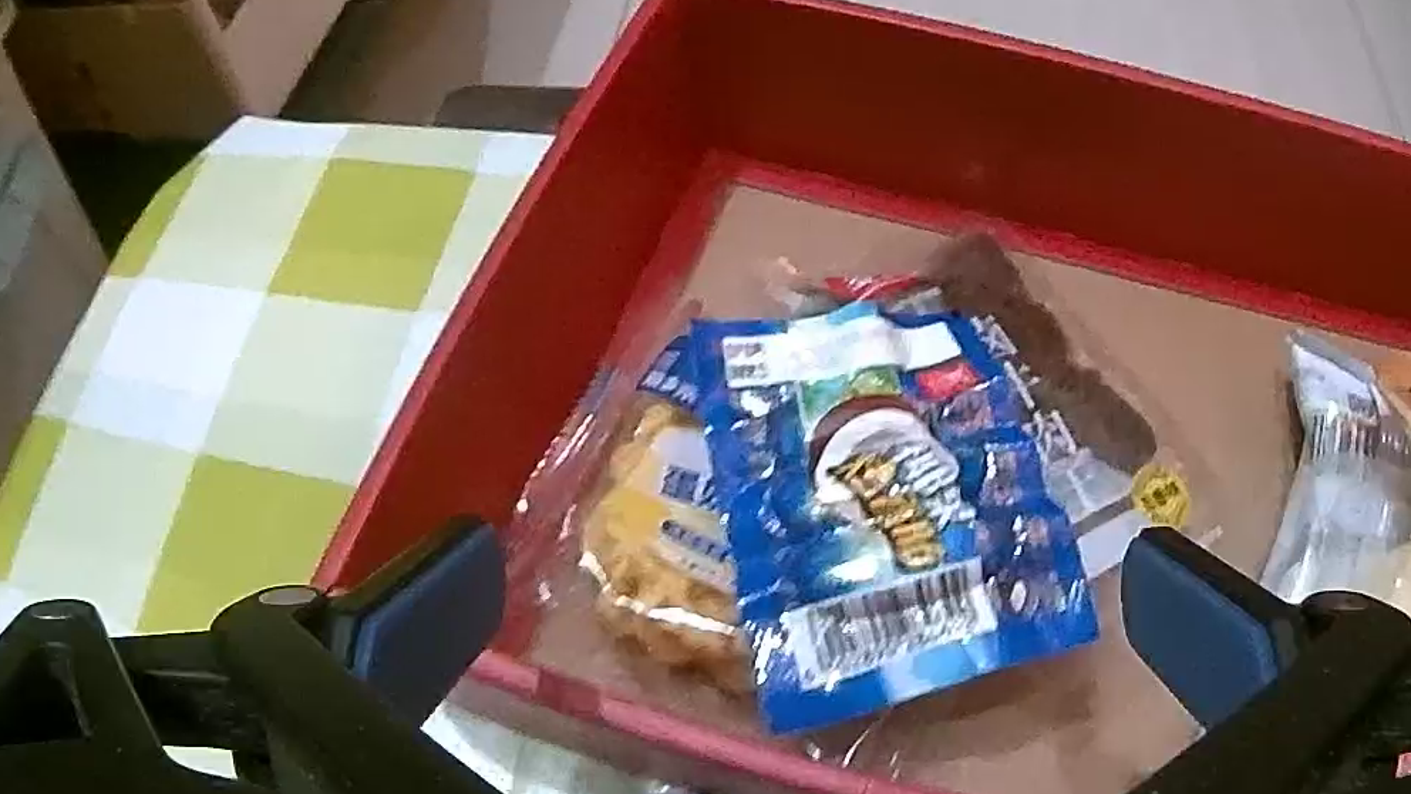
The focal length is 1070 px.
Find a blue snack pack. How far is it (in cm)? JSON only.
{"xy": [896, 530], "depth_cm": 20.5}
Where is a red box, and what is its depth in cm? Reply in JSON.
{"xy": [1165, 184], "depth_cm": 27.7}
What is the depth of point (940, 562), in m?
0.200
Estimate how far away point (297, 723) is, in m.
0.072
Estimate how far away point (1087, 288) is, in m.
0.297
